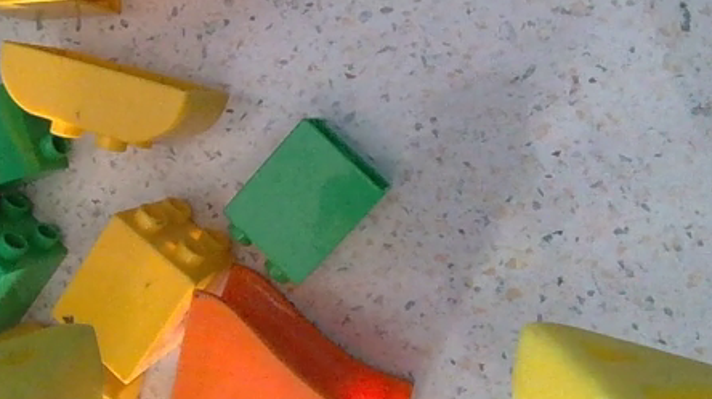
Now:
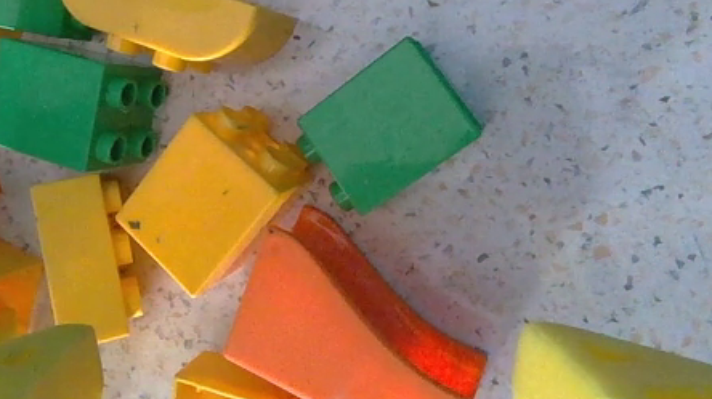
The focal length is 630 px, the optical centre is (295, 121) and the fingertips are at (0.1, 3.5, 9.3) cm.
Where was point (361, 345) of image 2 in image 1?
[292, 391]
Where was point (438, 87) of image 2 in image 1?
[345, 161]
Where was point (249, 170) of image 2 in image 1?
[168, 263]
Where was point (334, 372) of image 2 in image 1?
out of view
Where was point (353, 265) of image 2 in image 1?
[288, 320]
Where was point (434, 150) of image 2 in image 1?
[355, 212]
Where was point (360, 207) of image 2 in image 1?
[292, 271]
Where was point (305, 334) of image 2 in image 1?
[243, 389]
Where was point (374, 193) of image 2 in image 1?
[303, 254]
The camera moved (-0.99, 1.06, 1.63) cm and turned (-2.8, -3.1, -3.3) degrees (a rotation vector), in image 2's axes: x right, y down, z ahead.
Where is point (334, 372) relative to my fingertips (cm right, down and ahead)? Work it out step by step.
Match in image 1: out of view, so can't triangulate
Estimated depth ~ 15.3 cm
Right of the camera = (x - centre x) * depth / focal length = (334 - 295) * 15.3 / 630 = 0.9 cm
Down from the camera = (y - centre y) * depth / focal length = (372 - 121) * 15.3 / 630 = 6.1 cm
Offset = (right, down, depth) - fingertips = (0.9, 6.1, 15.3) - (0.1, 3.5, 9.3) = (0.8, 2.6, 6.0) cm
Would the fingertips close on that exact spot? no
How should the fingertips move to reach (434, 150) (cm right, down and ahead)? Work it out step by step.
Match in image 1: (355, 212)
Lens distortion: small
Without the rotation = (355, 212) rotated by (2.8, 3.1, 3.3) degrees = (385, 186)
Disparity in x = 385 - 434 = -49 px
Pixels from centre = 385 - 295 = 90 px
Depth = (focal length * move right - pixels from centre * move ahead) / disparity = (630 * (-0.99) - 90 * 1.63) / (-49) = (-623.7 - 146.7) / (-49) = -770.4 / (-49) = 15.7 cm
Right of the camera = (x - centre x) * depth / focal length = (434 - 295) * 15.7 / 630 = 3.5 cm
Down from the camera = (y - centre y) * depth / focal length = (150 - 121) * 15.7 / 630 = 0.7 cm
Offset = (right, down, depth) - fingertips = (3.5, 0.7, 15.7) - (0.1, 3.5, 9.3) = (3.4, -2.8, 6.4) cm
Would the fingertips close on that exact spot? no
